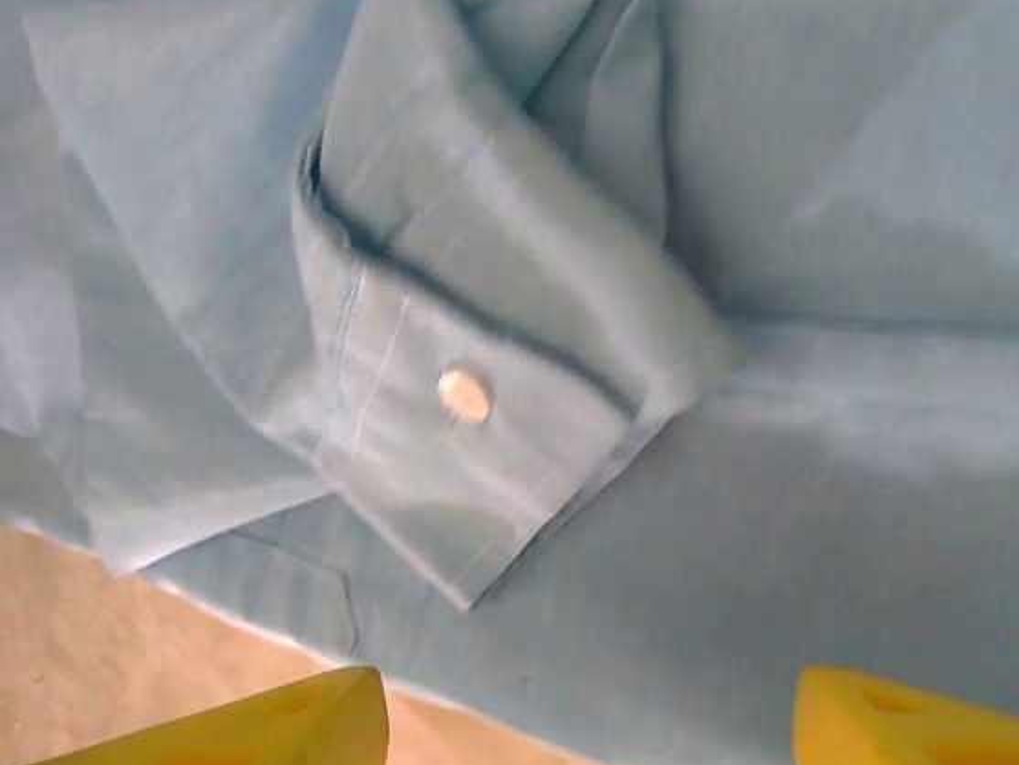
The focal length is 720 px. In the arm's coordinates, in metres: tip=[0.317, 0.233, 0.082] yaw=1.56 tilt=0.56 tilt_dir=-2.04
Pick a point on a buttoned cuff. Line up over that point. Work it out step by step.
Buttoned cuff: at (467, 396)
Where the gripper would land: (750, 534)
Offset right in the image ≈ -0.043 m
Offset up in the image ≈ 0.033 m
Image right, in the arm's axes = (cos(yaw), sin(yaw)) = (cos(1.56), sin(1.56)) = (0.011, 1.000)
Image up, in the arm's axes = (-sin(yaw), cos(yaw)) = (-1.000, 0.011)
Move = offset right × image right + offset up × image up = -0.043 × (0.011, 1.000) + 0.033 × (-1.000, 0.011) = (-0.033, -0.043) m
New position = tip + move = (0.317, 0.233) + (-0.033, -0.043) = (0.284, 0.190) m
Length of the move = √((-0.033)² + (-0.043)²) = 0.054 m
Lined up already (within 0.02 m)? 0.054 ≥ 0.02, so no
